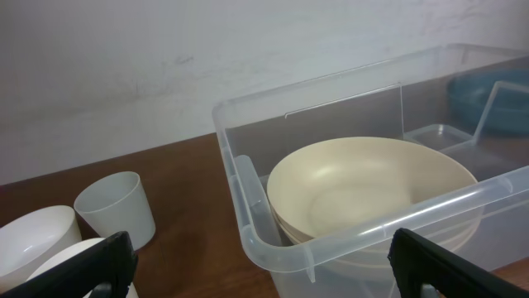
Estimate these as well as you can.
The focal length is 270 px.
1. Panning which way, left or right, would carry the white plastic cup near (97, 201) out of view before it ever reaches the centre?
right
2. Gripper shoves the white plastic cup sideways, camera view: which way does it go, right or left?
left
